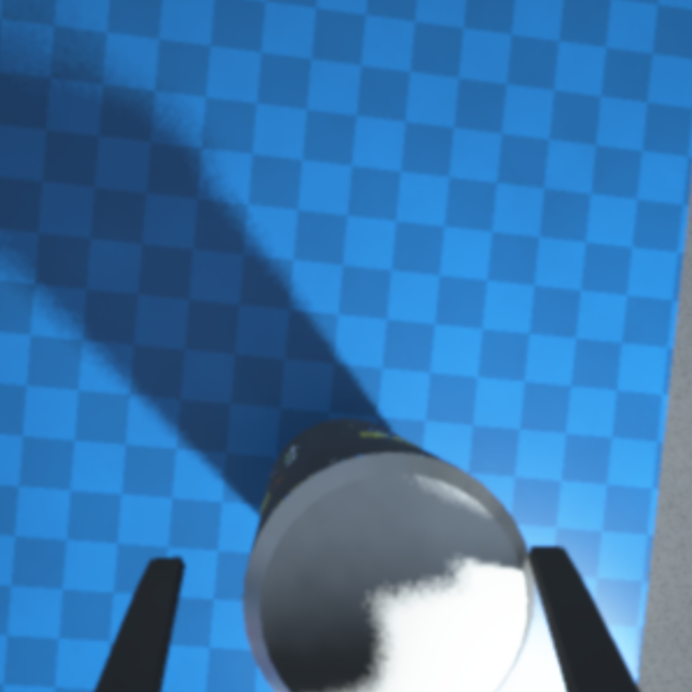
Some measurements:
Seen from the wrist camera, the can seen at column 384, row 586 is offset from the fingertips by 0.6 cm to the right.
The lateral offset of the surface at column 182, row 272 from the gripper fingertips is 6.7 cm to the left.
Along where the gripper points, the separation between its tips and the surface at column 182, row 272 is 14.1 cm.
Relative to my fingers, the surface at column 265, row 154 is on my left.
In the gripper's forward direction, the gap from the tips to the surface at column 265, row 154 measures 17.6 cm.
The straight-line distance between the gripper tips and the surface at column 135, row 289 is 16.1 cm.
